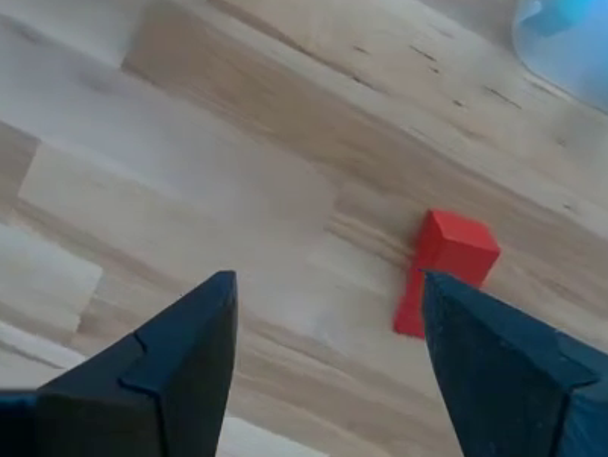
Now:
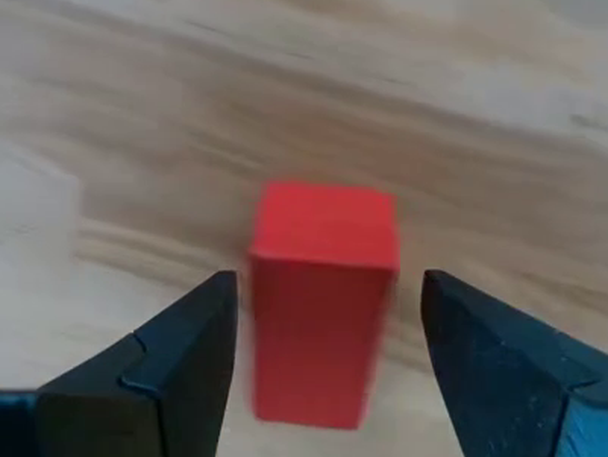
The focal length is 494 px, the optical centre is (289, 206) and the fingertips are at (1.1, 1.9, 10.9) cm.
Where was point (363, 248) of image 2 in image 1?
[481, 242]
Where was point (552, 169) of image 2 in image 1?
[556, 226]
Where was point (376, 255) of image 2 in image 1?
[488, 245]
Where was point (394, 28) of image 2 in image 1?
[502, 153]
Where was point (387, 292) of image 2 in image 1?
[496, 263]
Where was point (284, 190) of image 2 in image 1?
[444, 214]
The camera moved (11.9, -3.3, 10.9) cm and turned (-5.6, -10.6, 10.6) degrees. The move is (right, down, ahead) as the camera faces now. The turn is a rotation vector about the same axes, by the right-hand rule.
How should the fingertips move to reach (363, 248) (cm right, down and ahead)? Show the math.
Same point in image 1: (481, 242)
Lens distortion: small
Corrected for the turn = (481, 242) rotated by (5.6, 10.6, -10.6) degrees = (595, 146)
Disparity in x = 595 − 363 = 232 px
Pixels from centre = 595 − 289 = 306 px
Depth = (focal length × move right − pixels from centre × move ahead) / disparity = (494 × 11.9 − 306 × 10.9) / 232 = (5878.6 − 3335.4) / 232 = 2543.2 / 232 = 11.0 cm
Right of the camera = (x − centre x) × depth / focal length = (363 − 289) × 11.0 / 494 = 1.6 cm
Down from the camera = (y − centre y) × depth / focal length = (248 − 206) × 11.0 / 494 = 0.9 cm
From the fingertips = (right, down, depth) − fingertips = (1.6, 0.9, 11.0) − (1.1, 1.9, 10.9) = (0.5, -1.0, 0.1) cm
If I closed now, would that point be between the fingertips? yes
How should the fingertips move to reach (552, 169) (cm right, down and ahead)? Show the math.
Same point in image 1: (556, 226)
Lens distortion: small
Corrected for the turn = (556, 226) rotated by (5.6, 10.6, -10.6) degrees = (685, 112)
Disparity in x = 685 − 552 = 133 px
Pixels from centre = 685 − 289 = 396 px
Depth = (focal length × move right − pixels from centre × move ahead) / disparity = (494 × 11.9 − 396 × 10.9) / 133 = (5878.6 − 4316.4) / 133 = 1562.2 / 133 = 11.7 cm
Right of the camera = (x − centre x) × depth / focal length = (552 − 289) × 11.7 / 494 = 6.2 cm
Down from the camera = (y − centre y) × depth / focal length = (169 − 206) × 11.7 / 494 = -0.9 cm
From the fingertips = (right, down, depth) − fingertips = (6.2, -0.9, 11.7) − (1.1, 1.9, 10.9) = (5.1, -2.8, 0.8) cm
If I closed now, would that point be between the fingertips? no
